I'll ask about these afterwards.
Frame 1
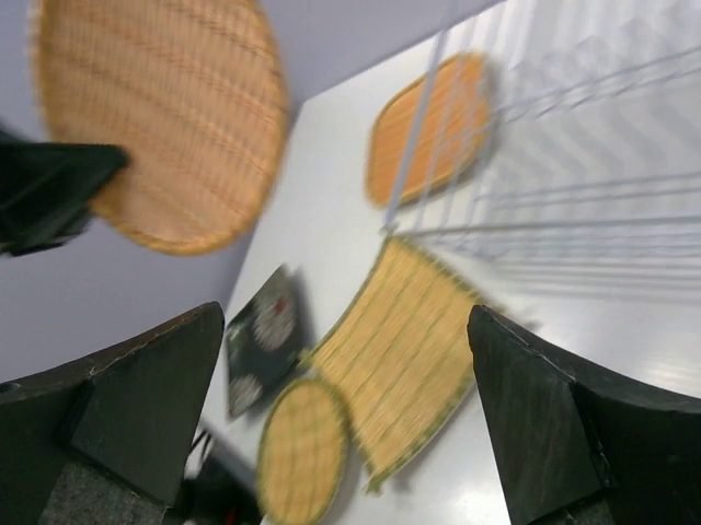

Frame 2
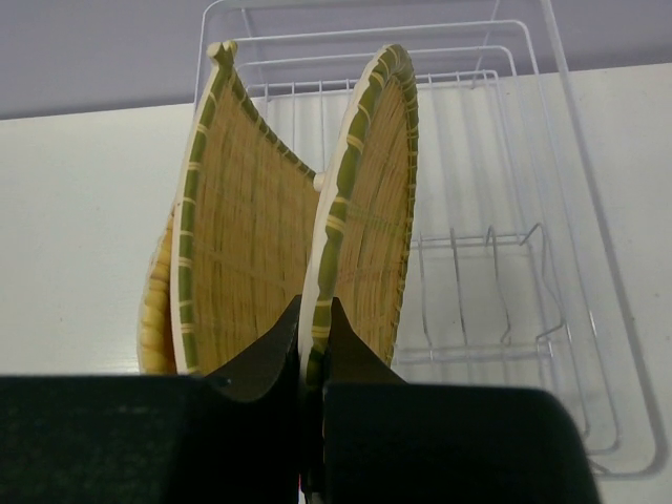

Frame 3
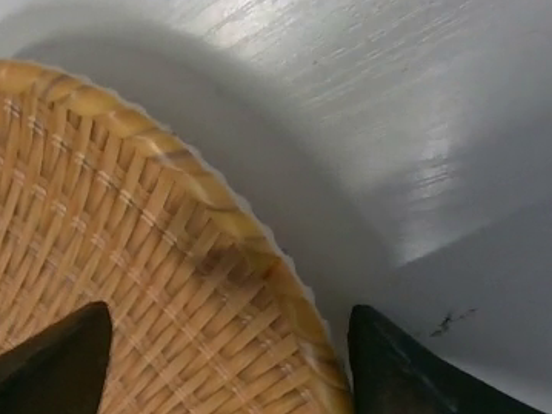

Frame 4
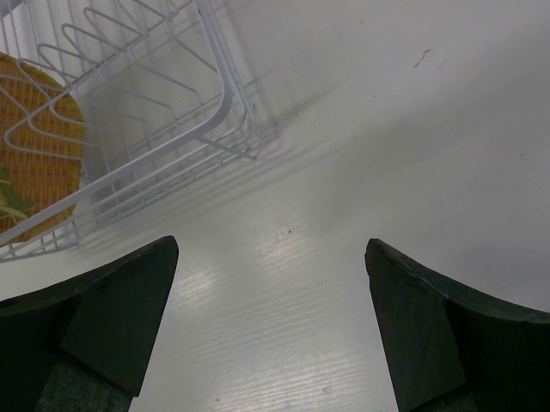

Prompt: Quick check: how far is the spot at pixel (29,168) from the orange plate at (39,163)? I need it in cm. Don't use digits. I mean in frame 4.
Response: One centimetre.

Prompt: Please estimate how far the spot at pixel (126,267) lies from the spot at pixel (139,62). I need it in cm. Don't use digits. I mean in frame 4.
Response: Thirty-three centimetres.

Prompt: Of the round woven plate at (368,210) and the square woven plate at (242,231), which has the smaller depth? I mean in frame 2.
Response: The round woven plate.

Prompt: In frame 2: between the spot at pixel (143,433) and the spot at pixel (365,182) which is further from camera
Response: The spot at pixel (365,182).

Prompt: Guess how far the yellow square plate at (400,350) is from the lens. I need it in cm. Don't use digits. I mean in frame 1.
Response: Forty-eight centimetres.

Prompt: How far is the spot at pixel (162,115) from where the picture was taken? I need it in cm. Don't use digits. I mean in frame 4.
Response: Thirty-five centimetres.

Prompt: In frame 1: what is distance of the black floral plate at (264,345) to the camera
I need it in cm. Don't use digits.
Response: Sixty-nine centimetres.

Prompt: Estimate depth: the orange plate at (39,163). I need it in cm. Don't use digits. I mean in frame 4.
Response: Thirty-one centimetres.

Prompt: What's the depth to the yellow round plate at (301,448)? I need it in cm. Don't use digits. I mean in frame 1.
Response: Fifty-four centimetres.

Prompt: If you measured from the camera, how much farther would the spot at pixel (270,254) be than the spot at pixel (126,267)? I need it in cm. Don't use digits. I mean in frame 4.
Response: Nineteen centimetres.

